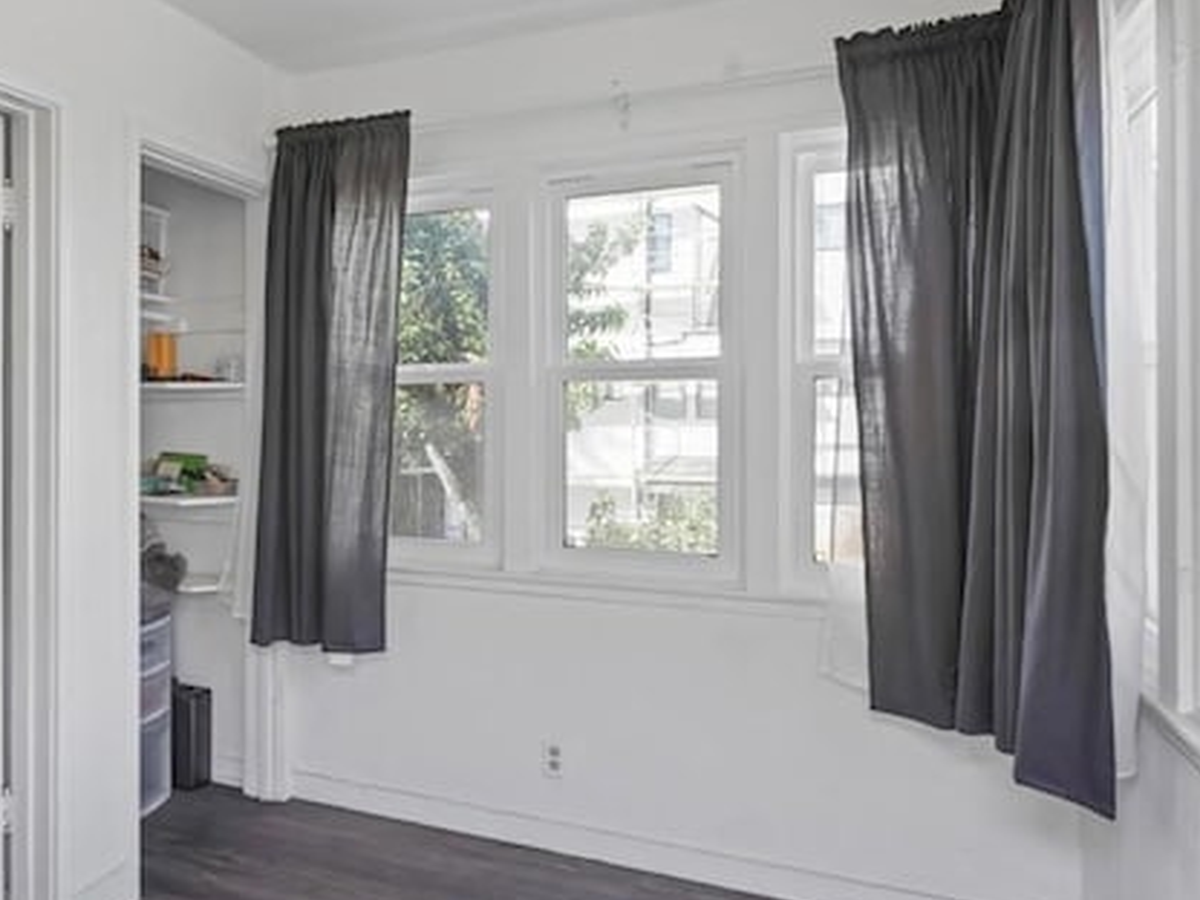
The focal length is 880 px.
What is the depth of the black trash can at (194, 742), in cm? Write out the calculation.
Edge pixels: (191, 683), (191, 790)
True size ~ 39.0 cm
Size in pixels = 790 - 683 = 107 px
Depth = focal length * true size / size in pixels = 880 * 39.0 / 107 = 320.7 cm
